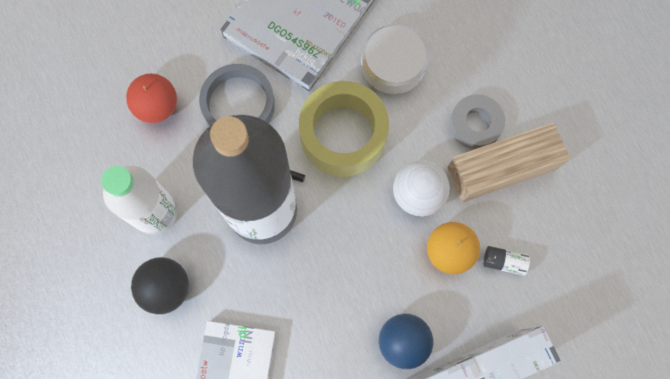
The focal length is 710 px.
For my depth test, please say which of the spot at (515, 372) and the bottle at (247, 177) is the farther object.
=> the spot at (515, 372)
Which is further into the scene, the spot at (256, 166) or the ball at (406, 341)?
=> the ball at (406, 341)
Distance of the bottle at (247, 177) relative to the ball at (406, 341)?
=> about 29.0 cm
